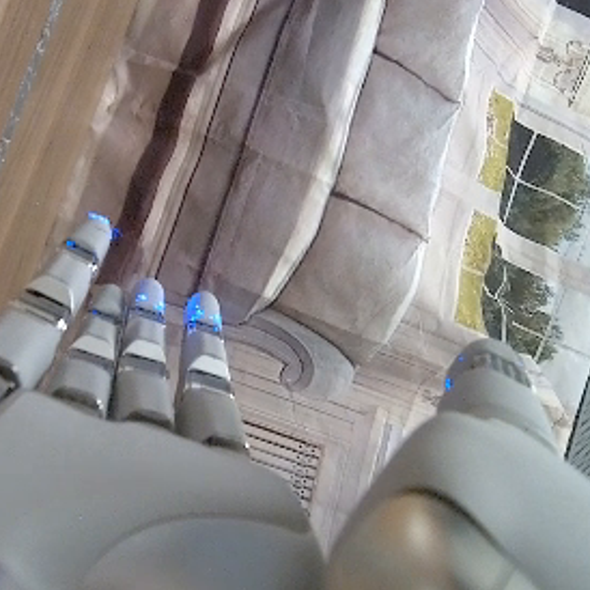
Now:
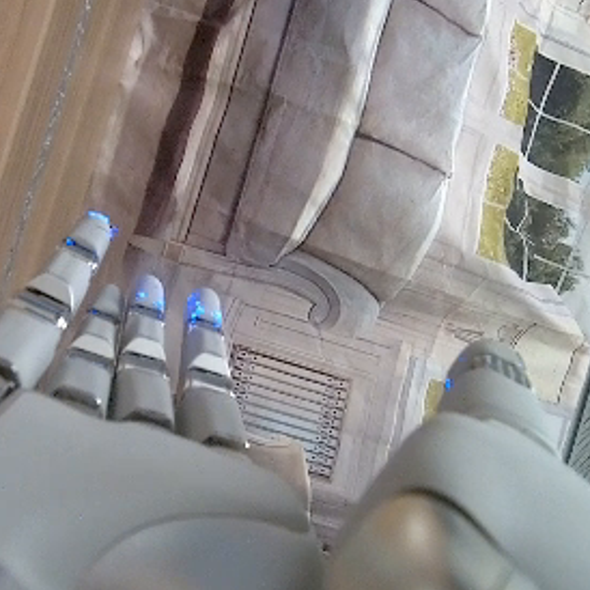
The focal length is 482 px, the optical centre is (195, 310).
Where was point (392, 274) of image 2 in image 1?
[367, 338]
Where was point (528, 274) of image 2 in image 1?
[507, 342]
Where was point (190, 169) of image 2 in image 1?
[159, 219]
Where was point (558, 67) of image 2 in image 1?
[535, 136]
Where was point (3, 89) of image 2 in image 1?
out of view
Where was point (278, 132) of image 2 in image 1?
[252, 186]
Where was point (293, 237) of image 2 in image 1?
[265, 295]
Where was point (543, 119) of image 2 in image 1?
[521, 186]
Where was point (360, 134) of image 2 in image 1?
[336, 193]
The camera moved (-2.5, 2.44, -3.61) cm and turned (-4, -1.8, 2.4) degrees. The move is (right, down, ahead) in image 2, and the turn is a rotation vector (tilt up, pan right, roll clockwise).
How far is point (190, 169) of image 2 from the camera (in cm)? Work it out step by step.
Match in image 1: (159, 219)
Lens distortion: small, but non-square pixels can throw off triangulation
Estimated depth ~ 60.6 cm
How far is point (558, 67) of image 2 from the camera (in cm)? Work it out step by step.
Match in image 1: (535, 136)
Lens distortion: small, but non-square pixels can throw off triangulation
Estimated depth ~ 73.7 cm
